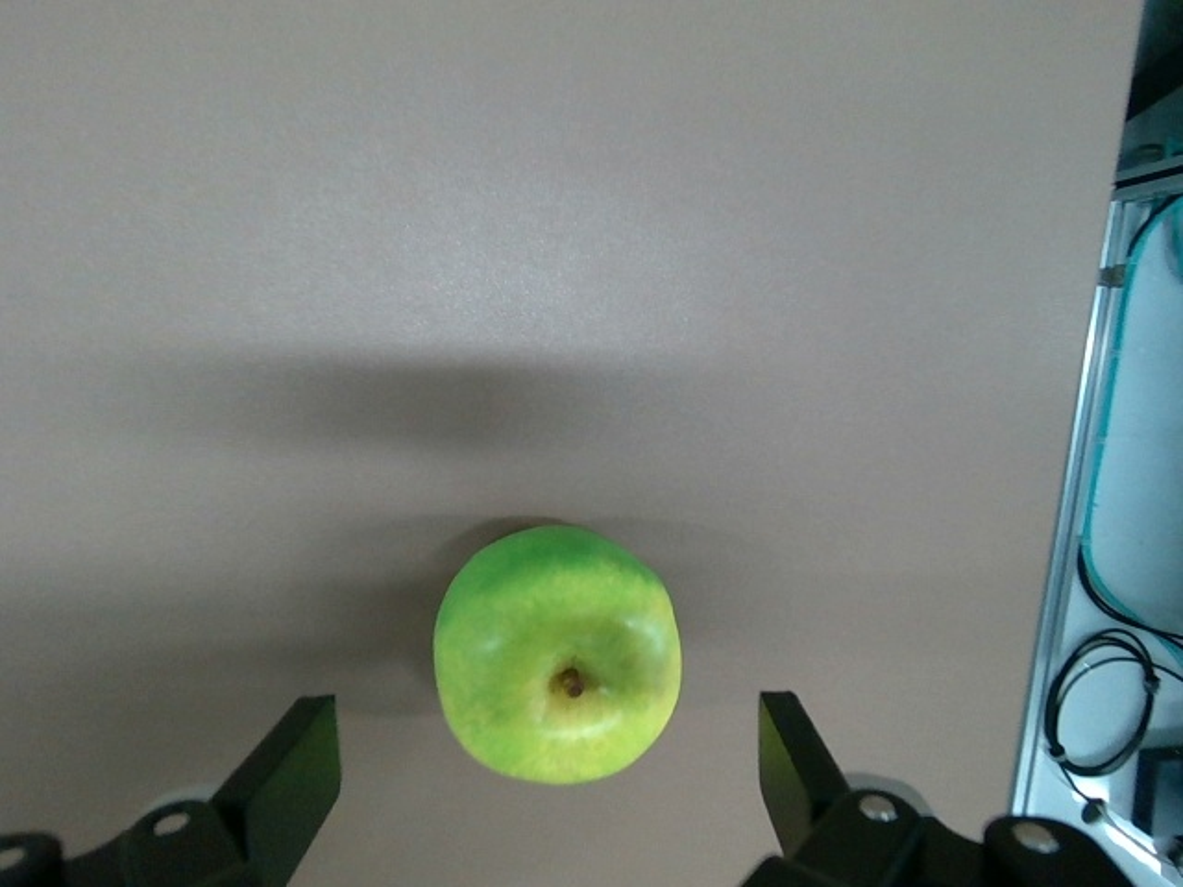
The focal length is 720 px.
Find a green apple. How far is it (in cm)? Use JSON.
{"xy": [557, 629], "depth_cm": 21.4}
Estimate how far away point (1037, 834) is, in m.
0.095
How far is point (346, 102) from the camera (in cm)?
24.0
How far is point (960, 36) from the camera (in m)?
0.271
